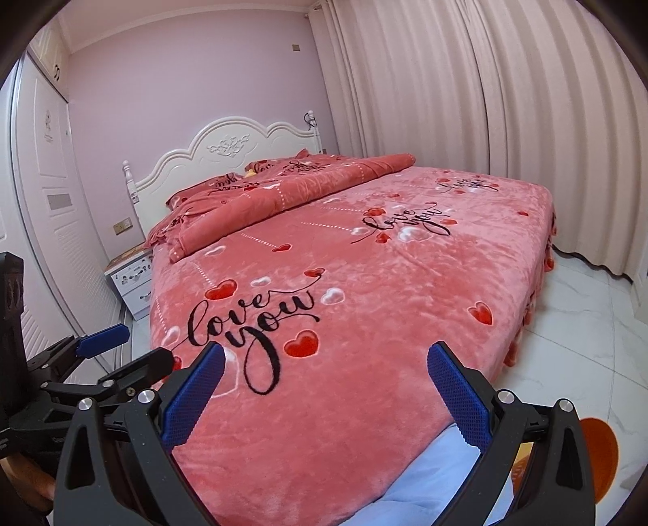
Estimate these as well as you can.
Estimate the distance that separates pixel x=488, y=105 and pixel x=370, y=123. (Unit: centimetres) 115.1 centimetres
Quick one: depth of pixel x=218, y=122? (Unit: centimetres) 173.0 centimetres
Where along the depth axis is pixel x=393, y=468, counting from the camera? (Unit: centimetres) 20.8 centimetres
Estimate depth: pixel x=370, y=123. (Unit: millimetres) 1990 millimetres
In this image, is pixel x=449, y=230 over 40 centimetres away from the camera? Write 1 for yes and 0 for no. 1
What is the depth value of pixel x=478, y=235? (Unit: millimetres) 567 millimetres
